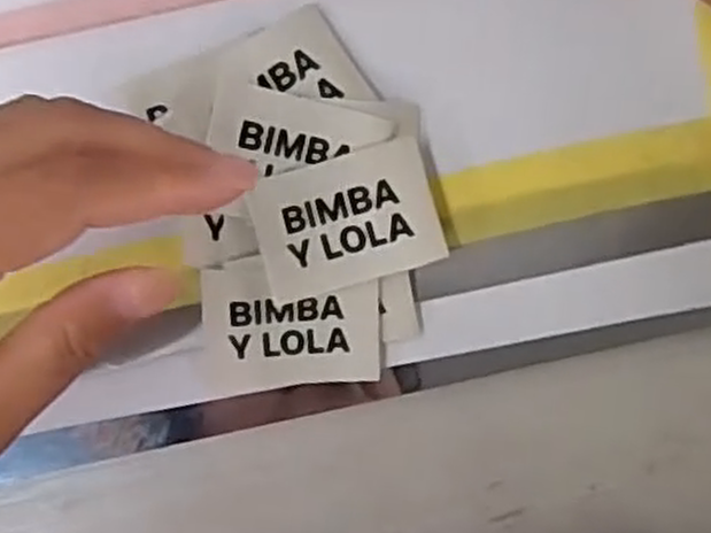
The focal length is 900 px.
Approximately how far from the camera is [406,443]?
329 mm

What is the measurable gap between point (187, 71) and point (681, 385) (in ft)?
0.675

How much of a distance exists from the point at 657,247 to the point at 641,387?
0.052m

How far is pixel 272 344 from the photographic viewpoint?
0.982 feet

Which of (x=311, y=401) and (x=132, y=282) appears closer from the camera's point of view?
(x=132, y=282)

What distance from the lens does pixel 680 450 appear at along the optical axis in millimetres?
338

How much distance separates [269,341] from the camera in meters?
0.299

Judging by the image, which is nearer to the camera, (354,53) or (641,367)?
(354,53)

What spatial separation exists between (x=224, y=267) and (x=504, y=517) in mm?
141

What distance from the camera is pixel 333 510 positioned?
329mm

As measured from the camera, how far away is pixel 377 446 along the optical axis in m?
0.328

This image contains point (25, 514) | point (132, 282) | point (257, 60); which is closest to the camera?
point (132, 282)

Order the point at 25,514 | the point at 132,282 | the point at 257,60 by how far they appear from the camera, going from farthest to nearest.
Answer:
the point at 25,514
the point at 257,60
the point at 132,282

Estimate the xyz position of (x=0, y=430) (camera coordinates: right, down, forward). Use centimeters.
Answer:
(-8.5, 3.9, 20.7)

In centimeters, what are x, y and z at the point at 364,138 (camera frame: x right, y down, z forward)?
(0.2, -4.0, 29.2)

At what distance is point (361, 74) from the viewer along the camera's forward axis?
0.300 metres

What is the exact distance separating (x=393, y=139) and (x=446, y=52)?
3.7cm

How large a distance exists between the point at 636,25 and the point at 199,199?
168mm

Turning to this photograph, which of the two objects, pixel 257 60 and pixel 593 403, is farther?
pixel 593 403

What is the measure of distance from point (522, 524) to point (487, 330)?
0.078 m

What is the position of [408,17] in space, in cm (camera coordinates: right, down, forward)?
(1.6, -8.1, 30.4)

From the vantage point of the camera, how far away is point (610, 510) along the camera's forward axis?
13.27 inches

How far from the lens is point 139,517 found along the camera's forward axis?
0.326 meters
